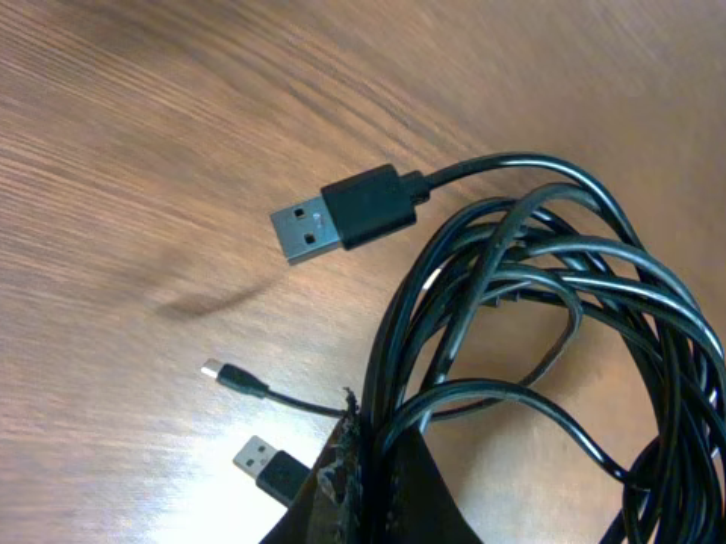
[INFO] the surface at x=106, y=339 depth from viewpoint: 210 millimetres
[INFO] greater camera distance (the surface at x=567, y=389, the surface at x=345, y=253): the surface at x=567, y=389
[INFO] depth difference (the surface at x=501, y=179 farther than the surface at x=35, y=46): 124 millimetres
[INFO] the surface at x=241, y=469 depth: 245 millimetres
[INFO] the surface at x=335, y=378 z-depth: 266 millimetres
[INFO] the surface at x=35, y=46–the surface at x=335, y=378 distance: 194 millimetres
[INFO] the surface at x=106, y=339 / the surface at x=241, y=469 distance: 91 millimetres
